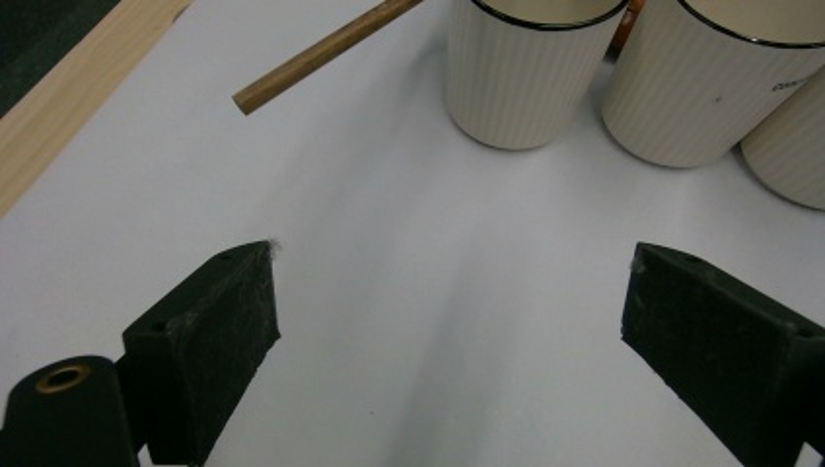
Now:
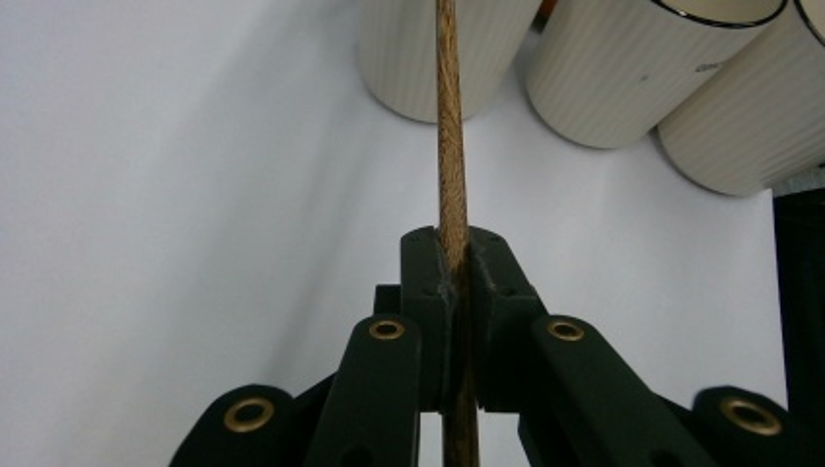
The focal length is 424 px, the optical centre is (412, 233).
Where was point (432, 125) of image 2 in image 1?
[511, 152]
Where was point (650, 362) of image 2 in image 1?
hidden
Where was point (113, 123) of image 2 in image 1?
[249, 159]
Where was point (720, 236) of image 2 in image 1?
[818, 252]
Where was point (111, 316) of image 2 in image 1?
hidden
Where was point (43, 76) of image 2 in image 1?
[201, 125]
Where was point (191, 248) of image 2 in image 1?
[309, 258]
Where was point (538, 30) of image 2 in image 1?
[611, 61]
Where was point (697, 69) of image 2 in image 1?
[774, 87]
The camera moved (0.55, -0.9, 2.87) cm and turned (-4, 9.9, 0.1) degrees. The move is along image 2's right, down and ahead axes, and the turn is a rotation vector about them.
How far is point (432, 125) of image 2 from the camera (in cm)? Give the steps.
In image 1: (511, 152)
Lens distortion: small
Corrected for the turn = (511, 152) rotated by (4, -9.9, -0.1) degrees = (437, 123)
Parallax in x = 437 - 432 = 5 px, too small to triangulate
Estimated depth ≈ 24.7 cm
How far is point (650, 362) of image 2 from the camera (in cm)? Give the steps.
In image 1: hidden, so can't triangulate
Estimated depth ≈ 21.3 cm
